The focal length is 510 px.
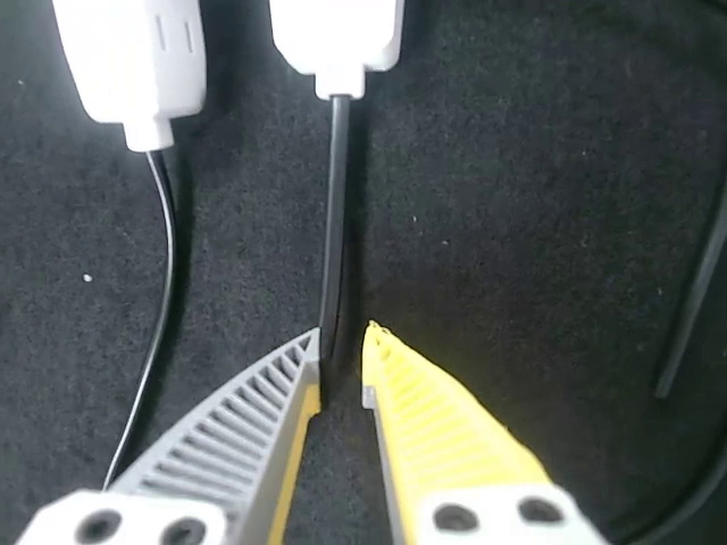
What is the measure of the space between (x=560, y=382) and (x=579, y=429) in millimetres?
13

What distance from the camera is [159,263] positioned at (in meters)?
0.149

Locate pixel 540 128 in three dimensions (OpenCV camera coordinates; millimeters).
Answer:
(45, -37, 130)

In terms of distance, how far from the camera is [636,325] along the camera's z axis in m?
0.130

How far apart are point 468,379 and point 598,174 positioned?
0.203ft

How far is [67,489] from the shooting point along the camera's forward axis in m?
0.160

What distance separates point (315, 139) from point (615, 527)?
0.129m

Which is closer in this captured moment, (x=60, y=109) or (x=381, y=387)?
(x=381, y=387)

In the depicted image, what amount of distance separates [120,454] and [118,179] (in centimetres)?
8.2

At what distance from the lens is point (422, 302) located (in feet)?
0.451

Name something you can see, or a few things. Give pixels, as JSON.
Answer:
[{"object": "black cord", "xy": [333, 204]}]

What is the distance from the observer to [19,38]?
15.0cm

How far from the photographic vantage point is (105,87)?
0.401 feet

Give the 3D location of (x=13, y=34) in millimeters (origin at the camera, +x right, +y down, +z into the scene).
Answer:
(-103, -71, 151)

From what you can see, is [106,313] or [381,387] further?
[106,313]

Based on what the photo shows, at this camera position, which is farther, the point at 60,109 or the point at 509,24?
the point at 60,109

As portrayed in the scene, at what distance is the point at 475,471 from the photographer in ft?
0.276

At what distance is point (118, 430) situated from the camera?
15.5cm
